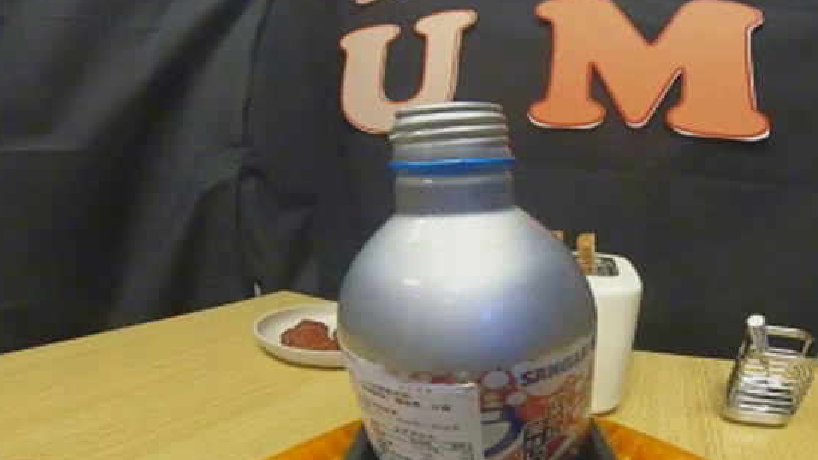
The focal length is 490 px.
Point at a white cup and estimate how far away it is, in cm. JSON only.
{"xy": [616, 287], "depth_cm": 44.0}
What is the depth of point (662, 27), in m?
0.641
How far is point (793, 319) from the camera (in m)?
0.627
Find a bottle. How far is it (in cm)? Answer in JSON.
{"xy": [465, 301], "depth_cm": 10.0}
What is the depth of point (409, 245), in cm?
10.8
